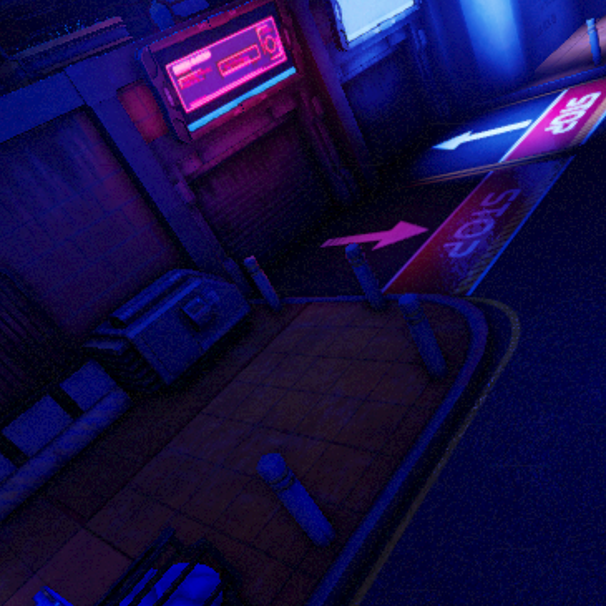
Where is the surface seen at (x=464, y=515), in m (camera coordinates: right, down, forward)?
(1.43, 1.89, 4.37)

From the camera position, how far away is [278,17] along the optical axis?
11806mm

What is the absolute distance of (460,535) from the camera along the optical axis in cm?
422

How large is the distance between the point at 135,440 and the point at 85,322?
2.47 meters

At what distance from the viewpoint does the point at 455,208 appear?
10.6 m

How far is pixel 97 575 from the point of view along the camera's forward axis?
5893 millimetres

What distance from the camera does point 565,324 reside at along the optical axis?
5903mm

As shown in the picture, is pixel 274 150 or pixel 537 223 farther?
pixel 274 150

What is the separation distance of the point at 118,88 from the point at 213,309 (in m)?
4.05

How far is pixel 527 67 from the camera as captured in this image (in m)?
15.6

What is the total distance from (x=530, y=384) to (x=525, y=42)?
1369 centimetres

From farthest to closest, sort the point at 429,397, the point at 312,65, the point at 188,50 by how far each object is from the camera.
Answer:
the point at 312,65 → the point at 188,50 → the point at 429,397

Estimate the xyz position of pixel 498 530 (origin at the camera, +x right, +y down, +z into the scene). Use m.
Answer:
(1.64, 1.90, 4.07)

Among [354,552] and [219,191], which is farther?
[219,191]

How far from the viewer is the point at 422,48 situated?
16.1 metres

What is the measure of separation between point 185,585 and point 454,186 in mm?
9772

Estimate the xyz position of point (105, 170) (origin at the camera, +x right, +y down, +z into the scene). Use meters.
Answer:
(-3.26, -2.17, 9.94)

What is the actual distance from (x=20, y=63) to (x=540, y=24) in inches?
584

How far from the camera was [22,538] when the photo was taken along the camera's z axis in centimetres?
734

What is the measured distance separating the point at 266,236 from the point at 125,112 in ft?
13.1

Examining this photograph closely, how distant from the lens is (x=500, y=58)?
15.5 m

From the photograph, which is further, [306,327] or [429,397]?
[306,327]

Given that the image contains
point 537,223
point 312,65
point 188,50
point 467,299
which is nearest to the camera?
point 467,299
